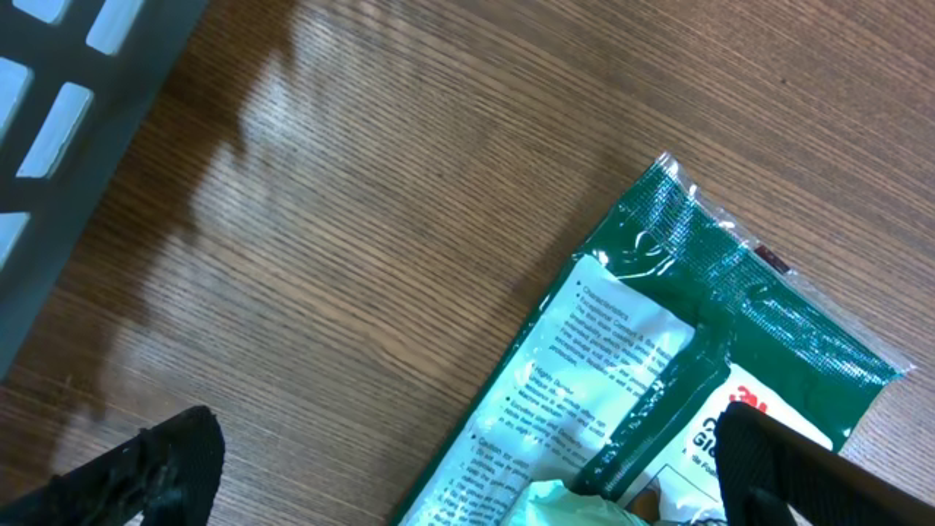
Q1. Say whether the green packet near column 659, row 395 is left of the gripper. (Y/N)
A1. N

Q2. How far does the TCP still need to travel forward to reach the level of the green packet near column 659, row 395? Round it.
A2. Around 7cm

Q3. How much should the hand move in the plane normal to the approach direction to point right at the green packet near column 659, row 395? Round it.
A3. 7cm to the right / 5cm down

